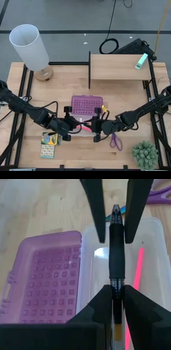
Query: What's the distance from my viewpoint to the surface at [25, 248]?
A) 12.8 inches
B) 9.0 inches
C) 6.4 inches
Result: A
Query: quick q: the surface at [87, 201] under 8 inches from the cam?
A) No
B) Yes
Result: A
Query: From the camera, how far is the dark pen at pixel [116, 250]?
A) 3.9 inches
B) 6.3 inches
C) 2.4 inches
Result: A
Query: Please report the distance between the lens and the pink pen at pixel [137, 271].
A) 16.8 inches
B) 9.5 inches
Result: B
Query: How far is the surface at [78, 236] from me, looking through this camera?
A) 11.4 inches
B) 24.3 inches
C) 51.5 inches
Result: A
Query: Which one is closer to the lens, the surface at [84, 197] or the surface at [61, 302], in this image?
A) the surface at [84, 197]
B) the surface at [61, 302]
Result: B
